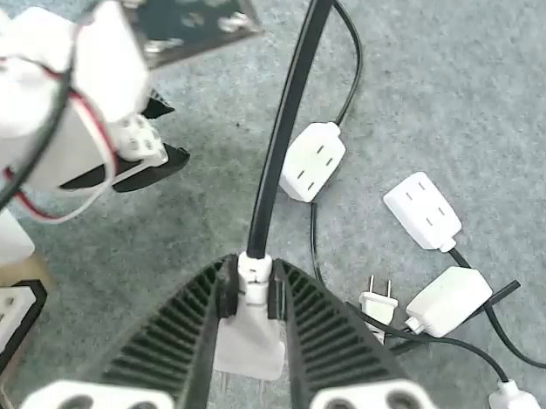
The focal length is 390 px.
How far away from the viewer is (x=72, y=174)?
15.9 centimetres

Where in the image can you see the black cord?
[290, 127]

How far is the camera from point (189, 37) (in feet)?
0.385

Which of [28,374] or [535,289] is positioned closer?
[28,374]

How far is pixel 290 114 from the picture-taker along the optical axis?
0.117 meters

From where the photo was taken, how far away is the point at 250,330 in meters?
0.130

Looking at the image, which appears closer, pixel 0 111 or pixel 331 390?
pixel 331 390

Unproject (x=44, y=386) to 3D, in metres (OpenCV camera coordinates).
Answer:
(-0.134, 0.107, 0.233)

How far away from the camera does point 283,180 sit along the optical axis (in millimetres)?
253

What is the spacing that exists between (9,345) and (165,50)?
8.19 inches

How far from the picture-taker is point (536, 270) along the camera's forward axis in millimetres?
288

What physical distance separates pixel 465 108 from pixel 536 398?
0.714ft

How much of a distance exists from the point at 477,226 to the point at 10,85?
0.290m

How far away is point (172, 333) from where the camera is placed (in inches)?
3.61

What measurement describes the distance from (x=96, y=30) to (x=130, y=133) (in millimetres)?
46

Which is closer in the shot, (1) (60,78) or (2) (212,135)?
(1) (60,78)

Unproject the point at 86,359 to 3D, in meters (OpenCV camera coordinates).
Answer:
(-0.112, 0.093, 0.240)

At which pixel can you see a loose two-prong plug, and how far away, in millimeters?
(377, 303), 254 millimeters

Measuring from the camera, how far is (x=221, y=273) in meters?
0.116

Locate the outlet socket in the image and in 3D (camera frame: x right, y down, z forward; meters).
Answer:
(312, 161), at (0.026, -0.028, 0.255)
